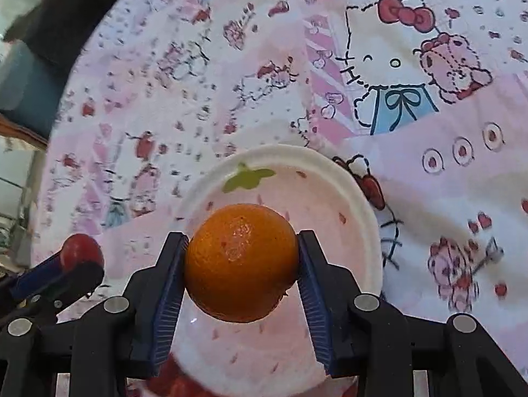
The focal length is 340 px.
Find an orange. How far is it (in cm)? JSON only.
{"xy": [242, 260], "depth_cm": 9.9}
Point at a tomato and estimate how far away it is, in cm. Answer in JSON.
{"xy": [81, 249], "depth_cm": 19.0}
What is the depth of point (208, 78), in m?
0.38
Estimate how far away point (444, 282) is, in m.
0.16
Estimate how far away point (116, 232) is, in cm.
35.9
